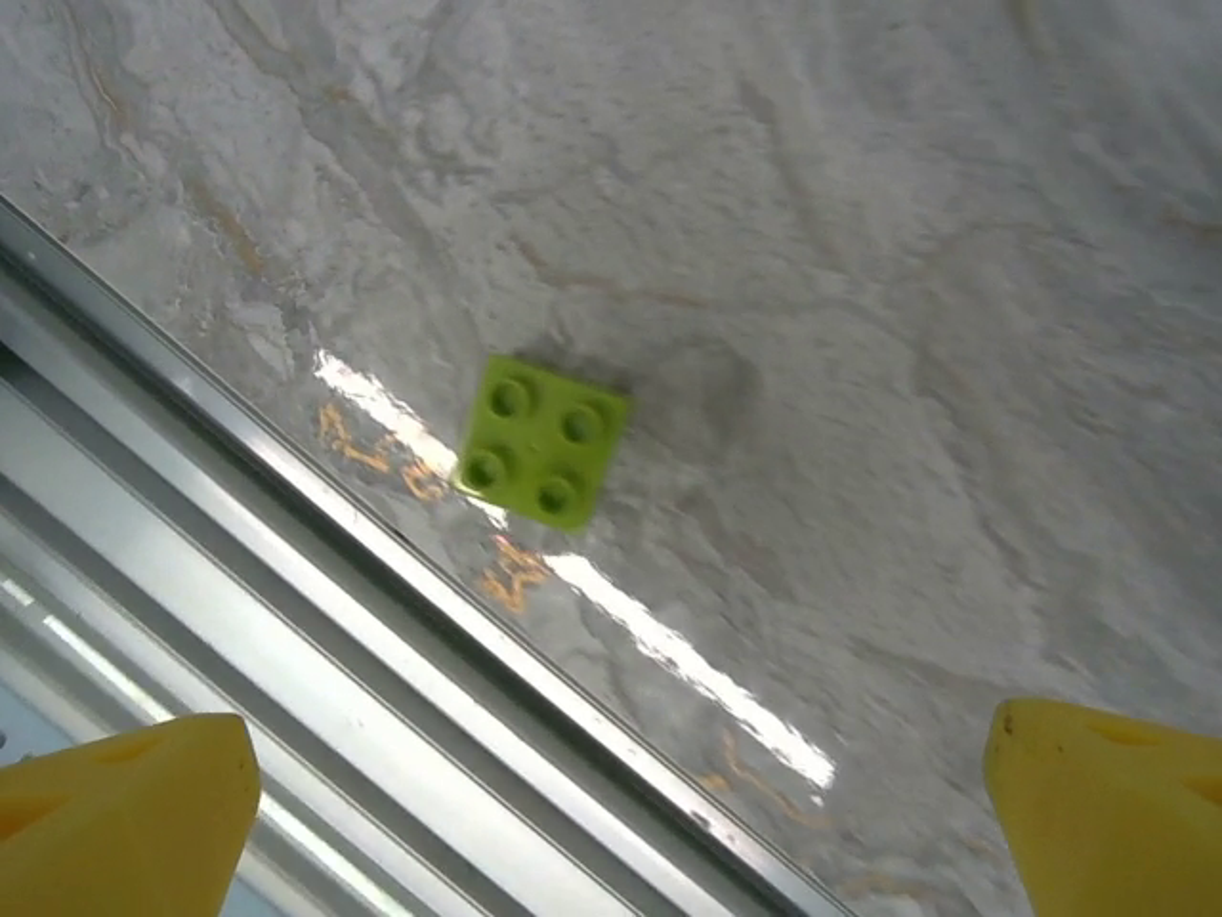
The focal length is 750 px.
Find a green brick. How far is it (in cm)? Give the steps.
Position in the image: (543, 438)
Edge pixels: (516, 514), (562, 374)
Size in pixels = sqrt((562 - 516)^2 + (514 - 374)^2) = 147 px
Actual size: about 3.2 cm
Depth = focal length * actual size / size in pixels = 750 * 3.2 / 147 = 16.3 cm
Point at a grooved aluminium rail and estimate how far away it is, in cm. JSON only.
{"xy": [191, 612], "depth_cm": 19.6}
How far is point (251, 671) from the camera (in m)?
0.197
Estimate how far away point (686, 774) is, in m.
0.190
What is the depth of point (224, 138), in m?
0.178
